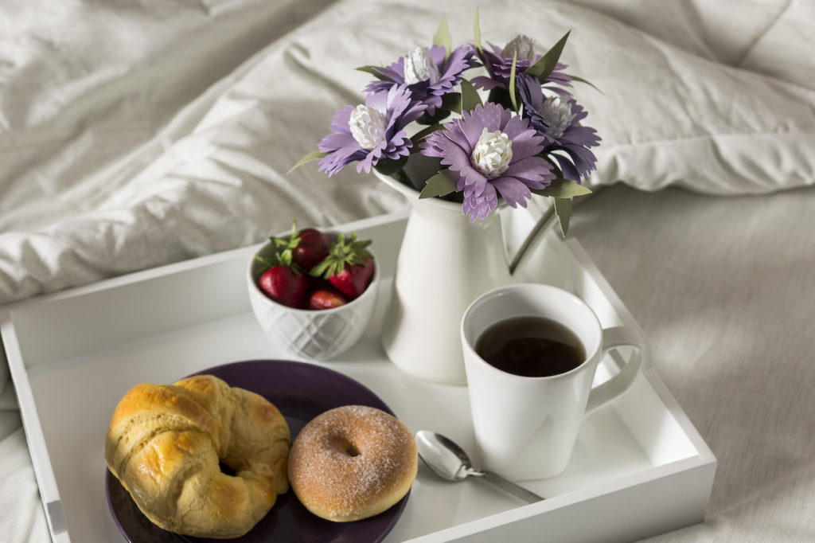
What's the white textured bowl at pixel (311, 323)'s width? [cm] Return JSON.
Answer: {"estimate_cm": 9.5}
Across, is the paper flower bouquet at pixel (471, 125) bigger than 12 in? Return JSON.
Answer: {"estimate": false}
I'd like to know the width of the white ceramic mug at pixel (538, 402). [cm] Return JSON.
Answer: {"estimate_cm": 10.2}
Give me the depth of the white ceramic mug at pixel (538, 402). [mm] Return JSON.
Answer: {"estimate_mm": 863}
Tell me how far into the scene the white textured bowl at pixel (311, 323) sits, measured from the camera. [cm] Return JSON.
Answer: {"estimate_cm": 98.1}
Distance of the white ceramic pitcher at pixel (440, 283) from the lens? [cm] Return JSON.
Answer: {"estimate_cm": 95.3}
